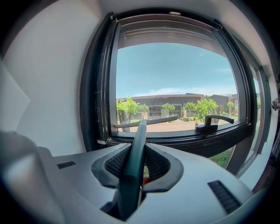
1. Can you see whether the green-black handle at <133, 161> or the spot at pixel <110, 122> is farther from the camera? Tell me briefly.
The spot at pixel <110, 122>, I'd say.
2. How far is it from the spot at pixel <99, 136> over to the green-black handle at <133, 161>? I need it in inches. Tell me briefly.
Approximately 7.1 in.
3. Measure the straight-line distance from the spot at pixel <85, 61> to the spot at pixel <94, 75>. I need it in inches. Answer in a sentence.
I'd say 3.1 in.
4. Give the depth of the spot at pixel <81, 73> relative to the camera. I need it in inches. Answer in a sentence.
The camera is 7.0 in from the spot at pixel <81, 73>.
